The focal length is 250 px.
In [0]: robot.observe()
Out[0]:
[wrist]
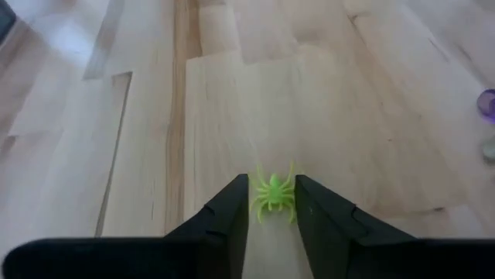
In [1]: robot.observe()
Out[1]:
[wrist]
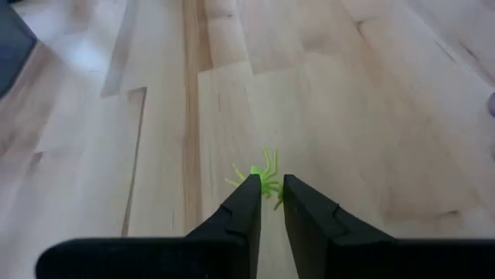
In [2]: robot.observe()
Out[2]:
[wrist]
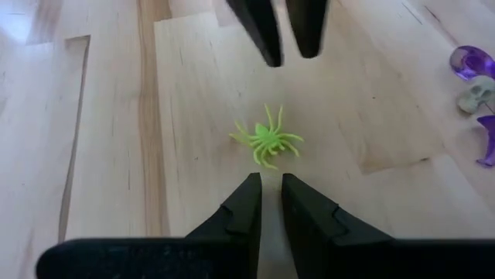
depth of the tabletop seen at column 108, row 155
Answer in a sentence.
The tabletop seen at column 108, row 155 sits 12.3 centimeters from the camera.
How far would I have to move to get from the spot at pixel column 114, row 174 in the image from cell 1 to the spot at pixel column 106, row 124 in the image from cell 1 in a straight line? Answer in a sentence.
In the real scene, the spot at pixel column 114, row 174 in the image from cell 1 and the spot at pixel column 106, row 124 in the image from cell 1 are separated by 4.9 centimeters, point to point.
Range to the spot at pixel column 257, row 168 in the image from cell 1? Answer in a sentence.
The spot at pixel column 257, row 168 in the image from cell 1 is at a depth of 14.1 centimeters.
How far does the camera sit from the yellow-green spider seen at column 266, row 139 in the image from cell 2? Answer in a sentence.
The range from the camera to the yellow-green spider seen at column 266, row 139 in the image from cell 2 is 12.1 centimeters.
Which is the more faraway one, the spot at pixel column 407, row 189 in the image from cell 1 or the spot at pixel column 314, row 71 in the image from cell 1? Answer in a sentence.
Checking the spot at pixel column 407, row 189 in the image from cell 1 against the spot at pixel column 314, row 71 in the image from cell 1, the farther from the camera turns out to be the spot at pixel column 314, row 71 in the image from cell 1.
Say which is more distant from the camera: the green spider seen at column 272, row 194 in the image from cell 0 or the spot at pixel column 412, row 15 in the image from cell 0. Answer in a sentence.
Depth comparison of the green spider seen at column 272, row 194 in the image from cell 0 and the spot at pixel column 412, row 15 in the image from cell 0: the farther is the spot at pixel column 412, row 15 in the image from cell 0.
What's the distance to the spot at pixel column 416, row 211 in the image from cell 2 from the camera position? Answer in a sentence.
Measured from the camera, the spot at pixel column 416, row 211 in the image from cell 2 is 10.3 centimeters away.
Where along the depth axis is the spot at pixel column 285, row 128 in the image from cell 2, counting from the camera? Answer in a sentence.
In camera coordinates, the spot at pixel column 285, row 128 in the image from cell 2 has a depth of 12.6 centimeters.
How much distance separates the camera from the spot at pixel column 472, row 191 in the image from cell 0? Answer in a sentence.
The spot at pixel column 472, row 191 in the image from cell 0 sits 11.2 centimeters from the camera.
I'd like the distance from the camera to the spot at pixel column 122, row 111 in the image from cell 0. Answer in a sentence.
In camera coordinates, the spot at pixel column 122, row 111 in the image from cell 0 has a depth of 17.3 centimeters.
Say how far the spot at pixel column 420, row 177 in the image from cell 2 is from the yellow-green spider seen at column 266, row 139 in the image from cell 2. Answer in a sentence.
The actual distance between the spot at pixel column 420, row 177 in the image from cell 2 and the yellow-green spider seen at column 266, row 139 in the image from cell 2 is close to 7.1 centimeters.
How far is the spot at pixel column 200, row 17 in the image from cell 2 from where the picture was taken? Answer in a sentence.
Along the camera's viewing axis, the spot at pixel column 200, row 17 in the image from cell 2 is 17.4 centimeters out.
